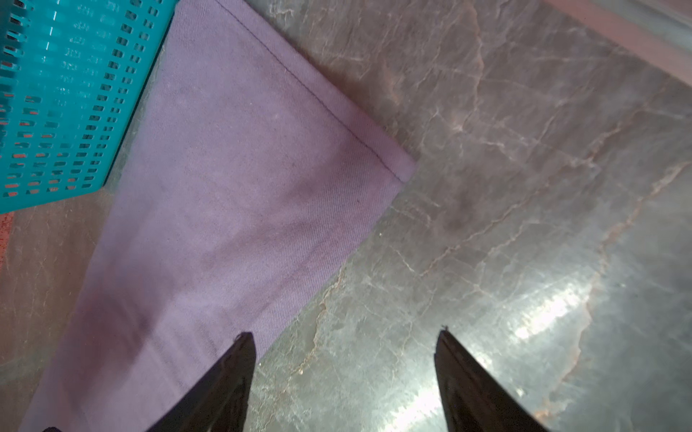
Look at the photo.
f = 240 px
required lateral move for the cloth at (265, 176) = left
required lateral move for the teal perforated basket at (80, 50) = left
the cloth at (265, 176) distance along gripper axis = 5 inches
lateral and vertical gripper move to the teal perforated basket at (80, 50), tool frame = 8 inches to the left, 4 inches up
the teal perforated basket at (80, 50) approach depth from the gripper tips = 6 inches
